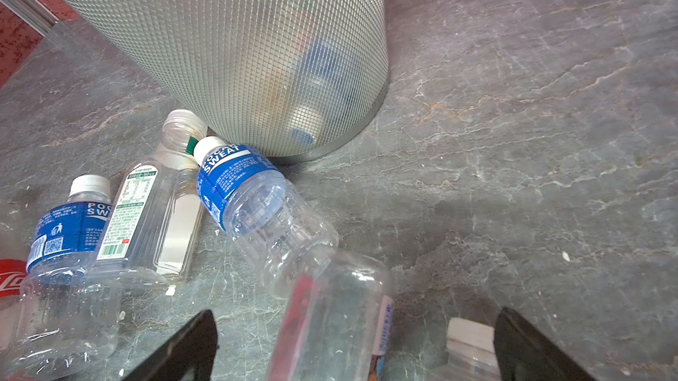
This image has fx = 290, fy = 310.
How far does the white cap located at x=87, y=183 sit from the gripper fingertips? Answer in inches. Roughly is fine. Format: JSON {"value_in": 13}
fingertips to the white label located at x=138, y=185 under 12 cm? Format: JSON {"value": false}
